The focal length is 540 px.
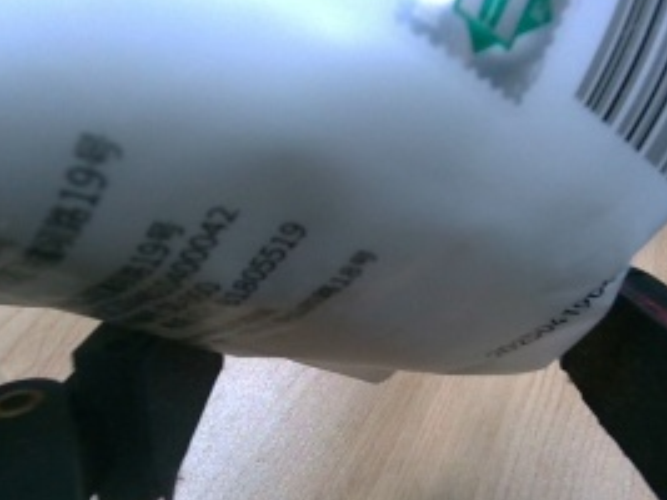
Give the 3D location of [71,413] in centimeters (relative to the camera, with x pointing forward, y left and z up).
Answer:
(6.3, 3.0, -1.9)

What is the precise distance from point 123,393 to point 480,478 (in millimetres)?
104

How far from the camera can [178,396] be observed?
73mm

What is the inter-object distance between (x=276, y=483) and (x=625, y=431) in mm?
82

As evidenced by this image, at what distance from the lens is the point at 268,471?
0.446ft

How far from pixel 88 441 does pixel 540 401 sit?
129 mm

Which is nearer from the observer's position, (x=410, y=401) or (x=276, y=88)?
(x=276, y=88)

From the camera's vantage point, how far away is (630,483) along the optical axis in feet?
0.457

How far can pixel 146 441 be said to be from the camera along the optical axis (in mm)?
68

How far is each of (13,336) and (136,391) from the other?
4.71 inches

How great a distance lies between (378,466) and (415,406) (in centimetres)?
2.2

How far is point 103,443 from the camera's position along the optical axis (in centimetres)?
6.8

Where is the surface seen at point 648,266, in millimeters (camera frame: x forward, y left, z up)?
(207, -122, -6)

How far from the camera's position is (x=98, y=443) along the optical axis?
68 mm

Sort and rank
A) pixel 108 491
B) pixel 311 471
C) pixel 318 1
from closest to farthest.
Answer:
pixel 318 1 < pixel 108 491 < pixel 311 471

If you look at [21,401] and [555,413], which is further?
[555,413]

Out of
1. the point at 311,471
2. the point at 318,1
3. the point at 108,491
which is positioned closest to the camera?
the point at 318,1

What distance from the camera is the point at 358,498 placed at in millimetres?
132

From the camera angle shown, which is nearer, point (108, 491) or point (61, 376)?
point (108, 491)

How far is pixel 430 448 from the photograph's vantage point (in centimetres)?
14.3

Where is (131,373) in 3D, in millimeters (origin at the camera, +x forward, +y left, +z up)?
(66, 25, -15)

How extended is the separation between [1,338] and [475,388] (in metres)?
0.141

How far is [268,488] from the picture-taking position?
0.132 metres
